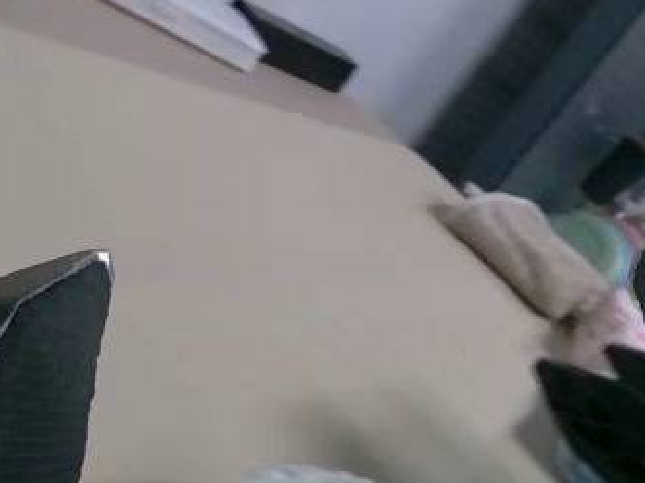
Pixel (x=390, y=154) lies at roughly 29 inches from the camera.
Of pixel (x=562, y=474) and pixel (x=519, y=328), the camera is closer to pixel (x=562, y=474).
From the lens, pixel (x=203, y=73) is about 22 inches away.
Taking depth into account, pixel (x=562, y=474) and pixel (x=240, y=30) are 17 inches apart.
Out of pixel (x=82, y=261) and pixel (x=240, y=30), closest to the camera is pixel (x=82, y=261).
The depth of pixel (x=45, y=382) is 3 inches.
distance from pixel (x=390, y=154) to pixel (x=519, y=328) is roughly 10 inches
